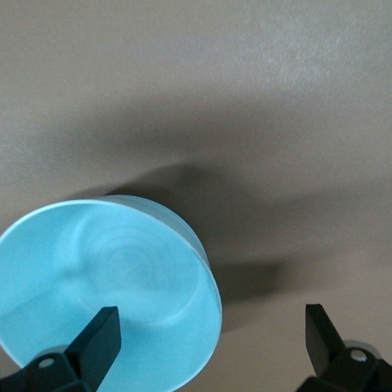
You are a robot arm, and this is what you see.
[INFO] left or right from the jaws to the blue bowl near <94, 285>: left
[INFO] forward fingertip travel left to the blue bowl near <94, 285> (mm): 43
